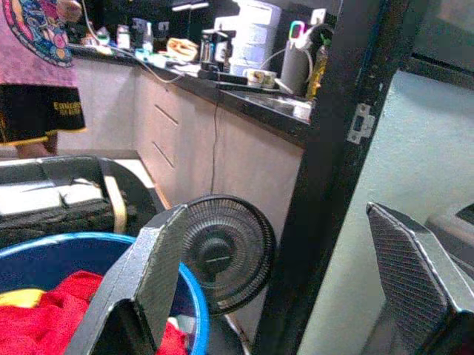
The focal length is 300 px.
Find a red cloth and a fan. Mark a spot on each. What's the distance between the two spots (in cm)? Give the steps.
Red cloth: at (41, 329), depth ≈ 35.4 cm
Fan: at (229, 237), depth ≈ 77.8 cm
Offset in the image plane ≈ 20.9 cm
Depth offset = 77.8 - 35.4 = 42.4 cm
Distance = √(offset in the image plane² + depth offset²) = √(20.9² + 42.4²) = 47.3 cm
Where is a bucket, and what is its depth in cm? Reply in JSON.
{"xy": [40, 262], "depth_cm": 43.4}
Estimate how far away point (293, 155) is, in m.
0.716
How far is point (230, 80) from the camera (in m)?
1.133
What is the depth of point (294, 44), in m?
1.340
